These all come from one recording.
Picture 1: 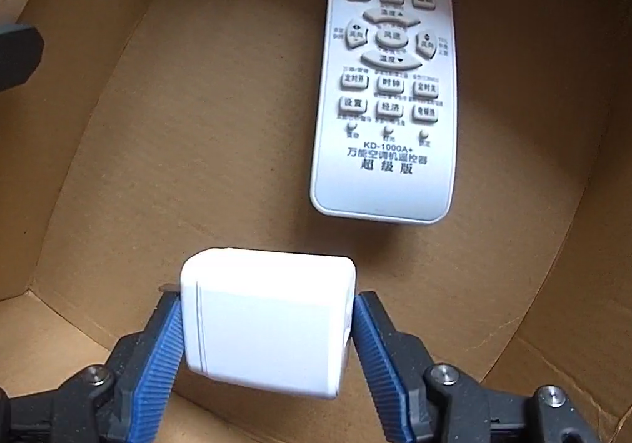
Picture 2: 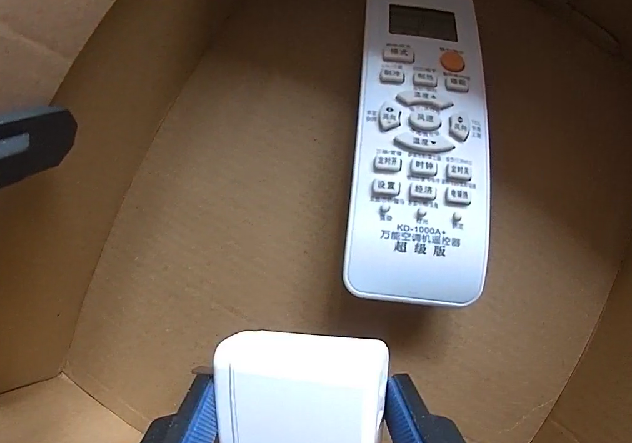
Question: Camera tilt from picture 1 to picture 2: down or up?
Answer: Up.

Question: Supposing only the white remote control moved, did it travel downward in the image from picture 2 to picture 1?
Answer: No.

